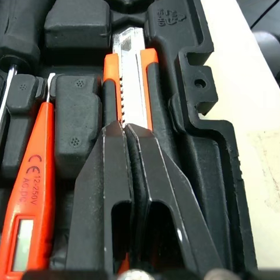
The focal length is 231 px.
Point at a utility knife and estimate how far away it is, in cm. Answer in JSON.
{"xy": [130, 70], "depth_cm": 12.0}
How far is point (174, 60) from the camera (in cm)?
11.6
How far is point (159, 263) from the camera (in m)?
0.061
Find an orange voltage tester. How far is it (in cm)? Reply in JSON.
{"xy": [29, 192], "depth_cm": 9.0}
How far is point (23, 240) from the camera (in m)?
0.084
